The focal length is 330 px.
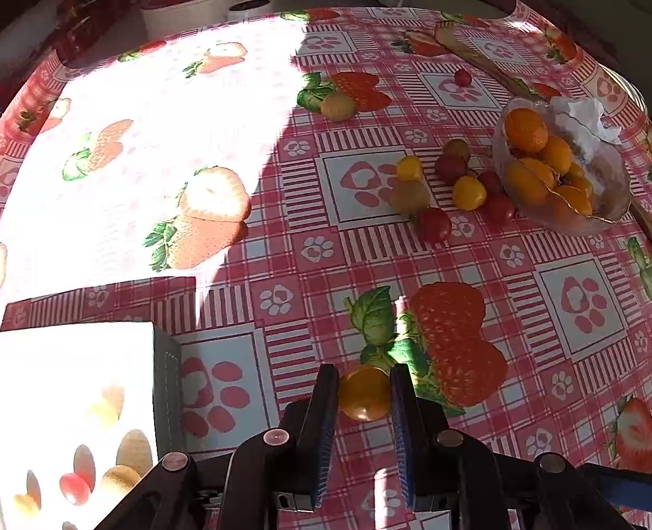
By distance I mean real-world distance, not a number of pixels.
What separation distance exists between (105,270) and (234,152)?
0.424 ft

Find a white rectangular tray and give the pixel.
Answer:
[58, 352]

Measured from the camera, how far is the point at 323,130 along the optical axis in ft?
0.83

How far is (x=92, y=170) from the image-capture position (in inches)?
9.64

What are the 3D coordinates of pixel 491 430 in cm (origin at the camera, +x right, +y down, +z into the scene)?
(8.7, 8.8, 14.7)

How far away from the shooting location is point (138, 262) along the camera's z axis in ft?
0.65

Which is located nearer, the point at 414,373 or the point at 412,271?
the point at 414,373

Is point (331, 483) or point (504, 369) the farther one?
point (504, 369)

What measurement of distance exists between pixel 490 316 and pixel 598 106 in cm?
25.8

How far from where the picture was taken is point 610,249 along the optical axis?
0.20 metres

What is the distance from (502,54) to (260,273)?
1.422 ft

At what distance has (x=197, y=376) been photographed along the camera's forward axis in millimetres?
164

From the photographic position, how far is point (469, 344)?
0.17 meters

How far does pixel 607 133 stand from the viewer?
234 millimetres

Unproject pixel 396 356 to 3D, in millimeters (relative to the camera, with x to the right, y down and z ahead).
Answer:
(37, 48, 169)

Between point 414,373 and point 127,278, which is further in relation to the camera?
point 127,278

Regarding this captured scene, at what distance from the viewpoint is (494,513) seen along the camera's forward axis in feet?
0.15

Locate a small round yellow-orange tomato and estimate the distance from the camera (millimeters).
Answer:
(363,393), 109 millimeters

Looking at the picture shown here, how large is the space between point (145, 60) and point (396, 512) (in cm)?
53.2

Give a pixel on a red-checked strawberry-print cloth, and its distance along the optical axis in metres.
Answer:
[567, 298], 0.182 metres
